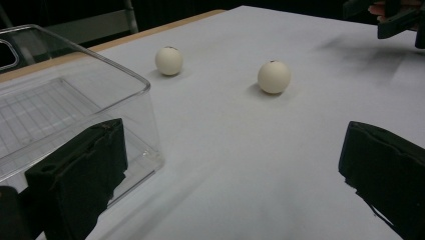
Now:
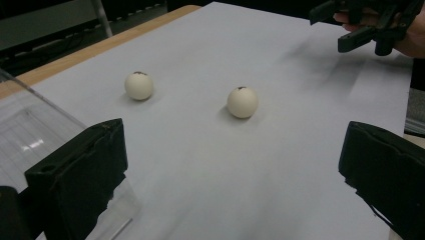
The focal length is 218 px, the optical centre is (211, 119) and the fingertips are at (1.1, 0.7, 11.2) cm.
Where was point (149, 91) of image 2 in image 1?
[179, 67]
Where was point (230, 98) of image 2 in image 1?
[261, 71]
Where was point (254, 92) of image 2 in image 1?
[286, 67]
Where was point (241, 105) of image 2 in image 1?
[272, 78]
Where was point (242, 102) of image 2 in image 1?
[274, 74]
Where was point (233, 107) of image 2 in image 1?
[263, 81]
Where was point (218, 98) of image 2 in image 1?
[247, 77]
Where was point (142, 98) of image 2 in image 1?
[172, 73]
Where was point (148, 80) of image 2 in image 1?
[179, 55]
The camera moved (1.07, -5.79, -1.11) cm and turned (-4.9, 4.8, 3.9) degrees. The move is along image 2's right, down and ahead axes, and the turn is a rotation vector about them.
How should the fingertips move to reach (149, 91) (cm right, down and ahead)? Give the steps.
Same point in image 1: (179, 67)
Lens distortion: small
With the camera's turn undone = (179, 67) rotated by (4.9, -4.8, -3.9) degrees = (155, 49)
Disparity in y = 49 - 91 = -42 px
Pixels from centre = 49 - 119 = -70 px
Depth = (focal length × move down - pixels from centre × move ahead) / disparity = (218 × (-5.79) - (-70) × (-1.11)) / (-42) = (-1262.22 - 77.7) / (-42) = -1339.92 / (-42) = 31.9 cm
Right of the camera = (x - centre x) × depth / focal length = (149 - 211) × 31.9 / 218 = -9.1 cm
Down from the camera = (y - centre y) × depth / focal length = (91 - 119) × 31.9 / 218 = -4.1 cm
From the fingertips = (right, down, depth) - fingertips = (-9.1, -4.1, 31.9) - (1.1, 0.7, 11.2) = (-10.2, -4.8, 20.7) cm
Between the fingers? no
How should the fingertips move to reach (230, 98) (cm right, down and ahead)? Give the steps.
Same point in image 1: (261, 71)
Lens distortion: small
With the camera's turn undone = (261, 71) rotated by (4.9, -4.8, -3.9) degrees = (239, 49)
Disparity in y = 49 - 98 = -49 px
Pixels from centre = 49 - 119 = -70 px
Depth = (focal length × move down - pixels from centre × move ahead) / disparity = (218 × (-5.79) - (-70) × (-1.11)) / (-49) = (-1262.22 - 77.7) / (-49) = -1339.92 / (-49) = 27.3 cm
Right of the camera = (x - centre x) × depth / focal length = (230 - 211) × 27.3 / 218 = 2.4 cm
Down from the camera = (y - centre y) × depth / focal length = (98 - 119) × 27.3 / 218 = -2.6 cm
From the fingertips = (right, down, depth) - fingertips = (2.4, -2.6, 27.3) - (1.1, 0.7, 11.2) = (1.3, -3.3, 16.1) cm
Between the fingers? no
